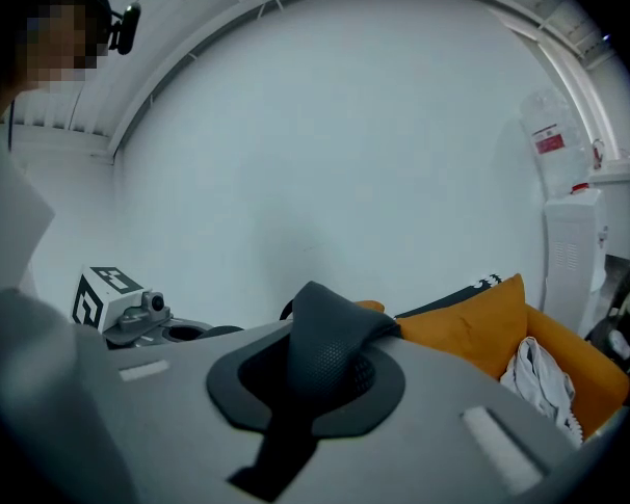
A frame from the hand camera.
> Need to know how much deeper the surface at (x=264, y=200) is than the surface at (x=405, y=252). I need it in centimeters.
8.1 centimetres, approximately.
> farther from camera: the surface at (x=356, y=186) than the surface at (x=203, y=177)? Return a boolean.
False
> Quick check: how far is the surface at (x=356, y=186) from the surface at (x=203, y=177) (centimeters)?
I'd say 75.8 centimetres.
> Relative to the camera, is the surface at (x=220, y=248) farther off than the surface at (x=184, y=288)? Return a boolean.
False
> distance camera the surface at (x=398, y=185)
I need it in centimeters.
49.6 centimetres from the camera.
